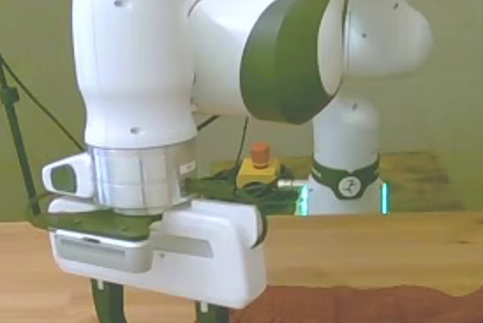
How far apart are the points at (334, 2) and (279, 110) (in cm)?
9.9
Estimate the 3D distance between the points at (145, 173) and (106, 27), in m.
0.104
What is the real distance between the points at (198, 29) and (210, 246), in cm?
16.9
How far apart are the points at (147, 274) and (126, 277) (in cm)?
2.5
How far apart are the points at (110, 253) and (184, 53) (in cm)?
17.7
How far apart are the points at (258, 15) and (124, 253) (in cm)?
21.5
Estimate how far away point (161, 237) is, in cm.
55.4
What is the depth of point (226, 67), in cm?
53.4
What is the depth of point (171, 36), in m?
0.492
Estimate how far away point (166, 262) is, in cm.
55.6
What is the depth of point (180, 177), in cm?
52.9
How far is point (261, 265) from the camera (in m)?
0.546
